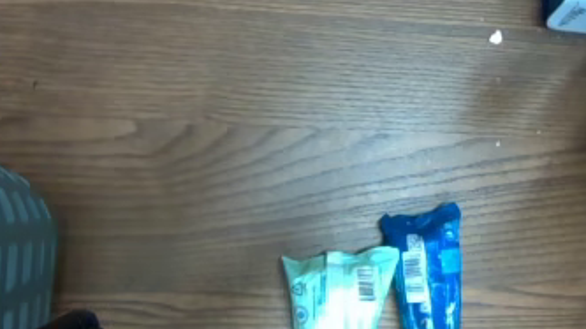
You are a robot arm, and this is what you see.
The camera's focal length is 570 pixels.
Question: Where along the depth axis is the surface at column 159, row 255, counting from the camera?
Answer: approx. 0.439 m

Question: How far away from the viewer does the surface at column 64, row 55 sit?
Answer: approx. 0.448 m

Question: Would the surface at column 250, row 166 be more than 1 m from the camera in this shot? (yes/no)
Answer: no

